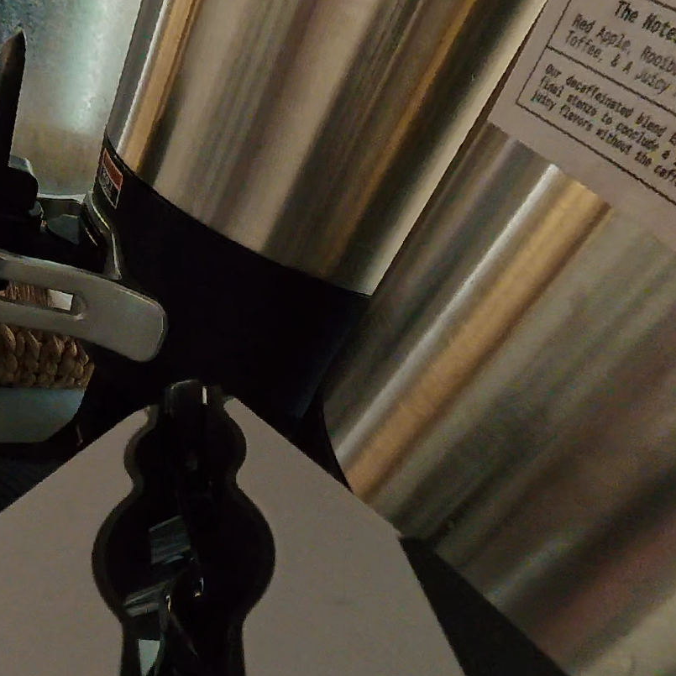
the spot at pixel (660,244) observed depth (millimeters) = 158
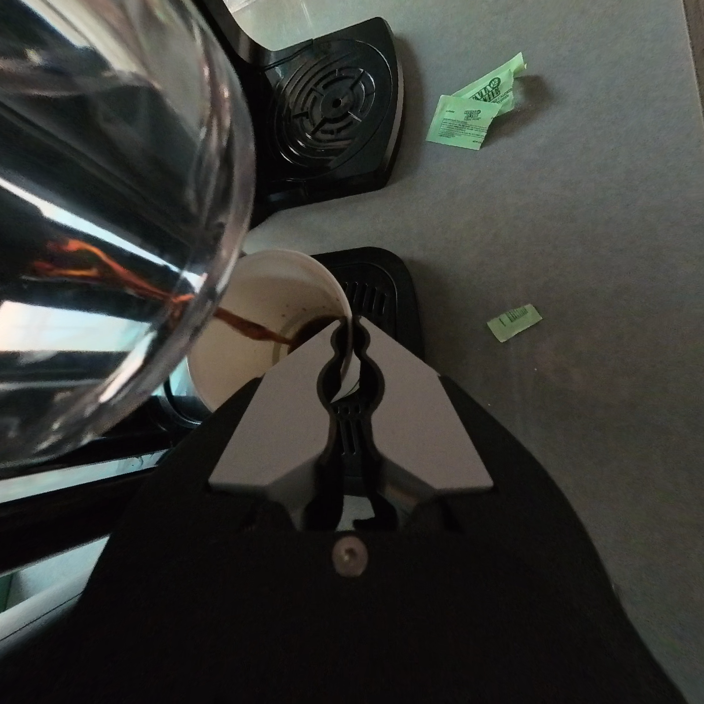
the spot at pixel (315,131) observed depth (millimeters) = 294
